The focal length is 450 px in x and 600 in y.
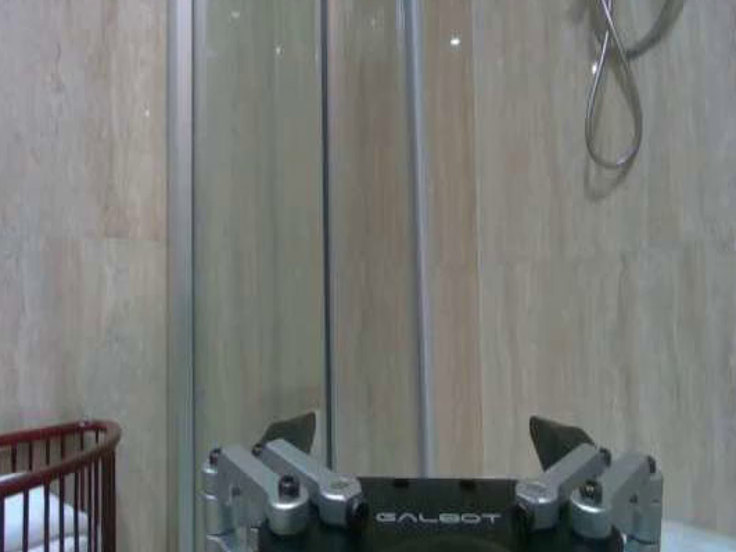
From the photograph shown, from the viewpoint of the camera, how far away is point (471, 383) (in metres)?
1.15

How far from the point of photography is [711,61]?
85.0 centimetres

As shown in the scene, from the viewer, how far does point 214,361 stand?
28.01 inches

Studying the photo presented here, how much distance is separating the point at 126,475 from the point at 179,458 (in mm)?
64

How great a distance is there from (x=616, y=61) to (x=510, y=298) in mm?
474

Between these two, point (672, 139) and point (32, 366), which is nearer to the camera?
point (32, 366)

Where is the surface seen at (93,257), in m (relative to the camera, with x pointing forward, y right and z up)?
(0.625, -0.360, 0.018)

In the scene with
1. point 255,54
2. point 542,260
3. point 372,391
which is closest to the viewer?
point 255,54

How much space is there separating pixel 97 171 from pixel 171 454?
1.011 feet

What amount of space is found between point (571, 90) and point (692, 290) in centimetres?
43.3

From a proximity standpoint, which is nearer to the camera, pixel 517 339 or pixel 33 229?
pixel 33 229

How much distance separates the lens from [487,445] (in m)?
1.15

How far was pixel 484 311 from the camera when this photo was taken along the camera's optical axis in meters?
1.18

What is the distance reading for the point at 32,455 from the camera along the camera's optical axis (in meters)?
0.56

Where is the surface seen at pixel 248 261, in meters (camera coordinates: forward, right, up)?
(0.776, -0.197, 0.018)

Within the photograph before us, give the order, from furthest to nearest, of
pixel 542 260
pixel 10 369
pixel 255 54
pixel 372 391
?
pixel 542 260 > pixel 372 391 > pixel 255 54 > pixel 10 369

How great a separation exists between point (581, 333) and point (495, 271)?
0.813 ft

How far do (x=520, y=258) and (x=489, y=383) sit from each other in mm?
254

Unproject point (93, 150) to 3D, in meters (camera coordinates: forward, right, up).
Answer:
(0.639, -0.367, 0.127)

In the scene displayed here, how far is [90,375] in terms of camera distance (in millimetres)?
608

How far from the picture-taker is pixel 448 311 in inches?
43.89

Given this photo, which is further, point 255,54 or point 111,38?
point 255,54

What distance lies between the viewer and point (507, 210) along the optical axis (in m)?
1.14
